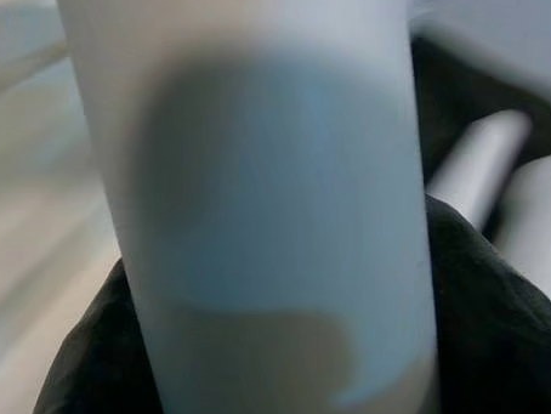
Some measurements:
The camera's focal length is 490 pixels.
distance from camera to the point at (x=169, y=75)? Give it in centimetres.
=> 5.9
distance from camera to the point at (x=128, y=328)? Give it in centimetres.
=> 6.2
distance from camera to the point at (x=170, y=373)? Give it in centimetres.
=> 6.0
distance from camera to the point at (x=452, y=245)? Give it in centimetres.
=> 6.8
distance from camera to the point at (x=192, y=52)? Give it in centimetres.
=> 5.8
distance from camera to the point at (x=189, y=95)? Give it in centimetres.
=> 5.9
